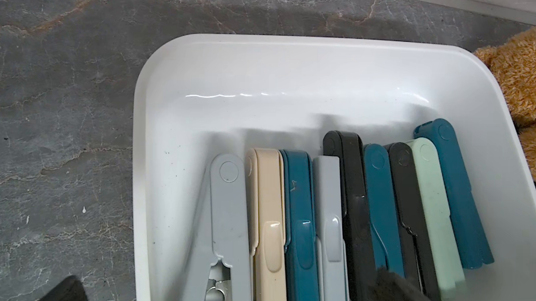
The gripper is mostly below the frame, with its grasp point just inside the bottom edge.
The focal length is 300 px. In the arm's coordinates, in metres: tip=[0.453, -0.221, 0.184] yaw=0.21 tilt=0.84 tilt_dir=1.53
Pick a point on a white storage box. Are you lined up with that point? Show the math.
White storage box: at (228, 92)
Where the gripper would land if lowered vertically: (182, 263)
Gap right in the image: about 0.038 m
Gap up in the image: about 0.142 m
Image right, in the arm's axes = (cos(yaw), sin(yaw)) = (cos(0.21), sin(0.21)) = (0.978, 0.208)
Image up, in the arm's axes = (-sin(yaw), cos(yaw)) = (-0.208, 0.978)
Move = gap right * image right + gap up * image up = 0.038 * (0.978, 0.208) + 0.142 * (-0.208, 0.978) = (0.008, 0.147) m
Goal = tip + move = (0.453, -0.221) + (0.008, 0.147) = (0.461, -0.074) m
Distance to move = sqrt(0.008^2 + 0.147^2) = 0.147 m
Lined up (within 0.02 m)? 0.147 >= 0.02, so no
